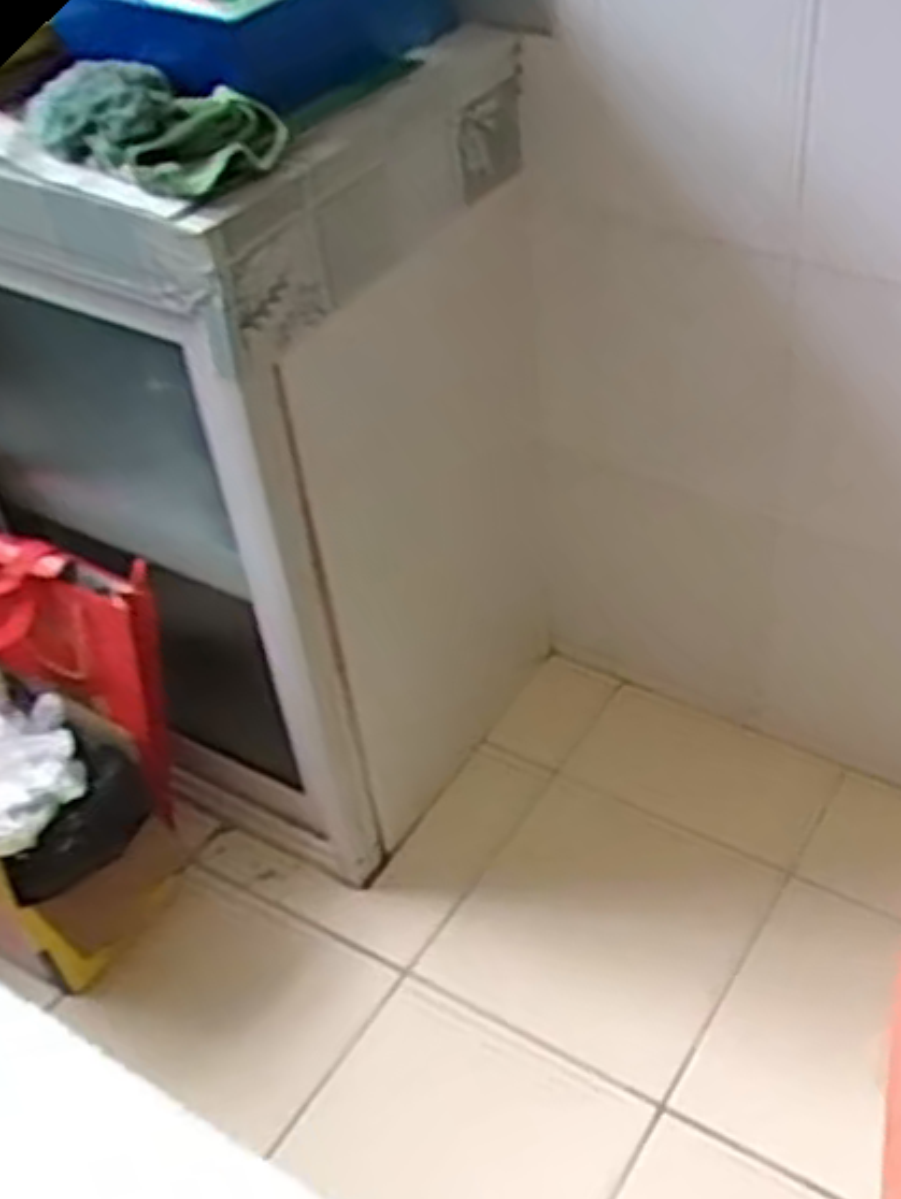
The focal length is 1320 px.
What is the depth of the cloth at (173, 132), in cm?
93.9
